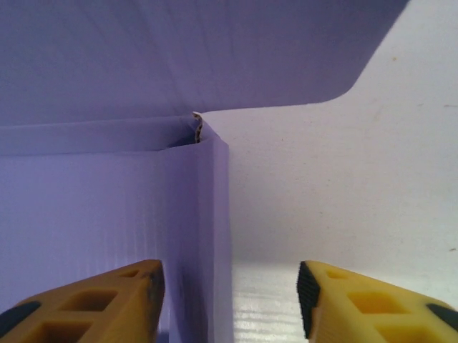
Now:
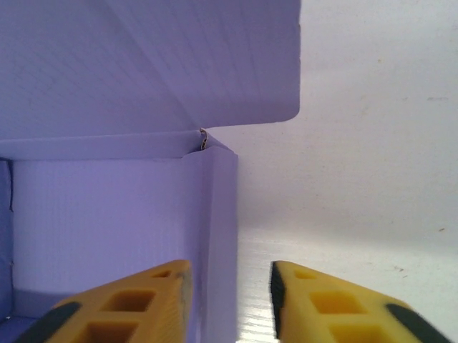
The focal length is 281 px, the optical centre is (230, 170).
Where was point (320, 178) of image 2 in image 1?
[325, 192]
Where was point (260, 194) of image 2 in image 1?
[254, 210]
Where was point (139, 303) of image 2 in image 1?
on the gripper
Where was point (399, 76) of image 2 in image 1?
[415, 79]
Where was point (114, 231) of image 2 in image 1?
[68, 256]
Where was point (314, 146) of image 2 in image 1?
[319, 155]
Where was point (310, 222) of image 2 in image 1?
[313, 243]
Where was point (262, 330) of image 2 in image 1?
out of view
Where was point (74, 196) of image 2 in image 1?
[10, 212]
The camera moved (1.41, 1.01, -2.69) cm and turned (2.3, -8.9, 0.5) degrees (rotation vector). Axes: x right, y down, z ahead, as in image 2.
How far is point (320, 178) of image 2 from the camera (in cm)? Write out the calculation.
Same point in image 1: (325, 192)
Lens distortion: small
Without the rotation = (325, 192) rotated by (-2.3, 8.9, -0.5) degrees = (378, 204)
Shift in x = 378 − 320 = 58 px
Pixels from centre = 378 − 230 = 148 px
Depth = (focal length × move right − pixels from centre × move ahead) ÷ shift = (281 × 1.41 − 148 × (-2.69)) ÷ 58 = (396.21 − (-398.12)) ÷ 58 = 794.33 ÷ 58 = 13.7 cm
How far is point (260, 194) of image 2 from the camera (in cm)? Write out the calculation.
Same point in image 1: (254, 210)
Lens distortion: small
Without the rotation = (254, 210) rotated by (-2.3, 8.9, -0.5) degrees = (300, 222)
Shift in x = 300 − 260 = 40 px
Pixels from centre = 300 − 230 = 70 px
Depth = (focal length × move right − pixels from centre × move ahead) ÷ shift = (281 × 1.41 − 70 × (-2.69)) ÷ 40 = (396.21 − (-188.3)) ÷ 40 = 584.51 ÷ 40 = 14.6 cm
